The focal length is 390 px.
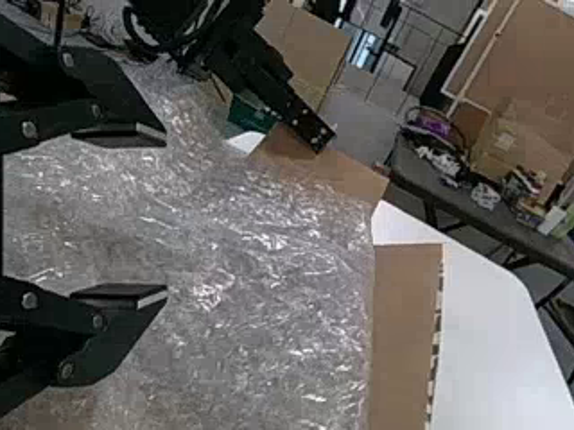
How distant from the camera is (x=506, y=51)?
2.75 m

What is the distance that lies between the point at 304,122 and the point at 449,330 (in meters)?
0.32

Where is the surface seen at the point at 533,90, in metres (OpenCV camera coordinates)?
(1.894, -0.962, 2.788)

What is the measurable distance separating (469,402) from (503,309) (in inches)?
9.68

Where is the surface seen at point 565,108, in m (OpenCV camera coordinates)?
(2.155, -0.829, 2.777)

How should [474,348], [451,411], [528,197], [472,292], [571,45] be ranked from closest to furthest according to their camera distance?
[451,411]
[474,348]
[472,292]
[528,197]
[571,45]

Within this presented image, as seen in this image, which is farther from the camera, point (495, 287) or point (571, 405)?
point (495, 287)

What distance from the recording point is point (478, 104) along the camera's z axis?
9.691 feet

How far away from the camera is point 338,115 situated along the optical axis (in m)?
3.32

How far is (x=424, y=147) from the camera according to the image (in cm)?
147.2

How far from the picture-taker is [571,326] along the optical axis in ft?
5.00

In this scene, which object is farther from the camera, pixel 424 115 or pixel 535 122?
pixel 424 115

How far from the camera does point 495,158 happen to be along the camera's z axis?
1574 mm

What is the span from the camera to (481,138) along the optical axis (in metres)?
1.66

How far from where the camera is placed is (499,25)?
8.878ft

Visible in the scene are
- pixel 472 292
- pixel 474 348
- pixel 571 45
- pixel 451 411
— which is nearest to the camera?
pixel 451 411

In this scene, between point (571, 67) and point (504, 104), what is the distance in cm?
175.7

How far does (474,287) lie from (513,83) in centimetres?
287.3

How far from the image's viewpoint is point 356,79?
5.11 metres

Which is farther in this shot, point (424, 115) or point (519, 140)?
point (424, 115)

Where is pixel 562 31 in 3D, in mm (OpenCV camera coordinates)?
(1984, -1332, 2586)

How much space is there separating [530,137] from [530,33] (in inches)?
67.49

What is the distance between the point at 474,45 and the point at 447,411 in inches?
123.44
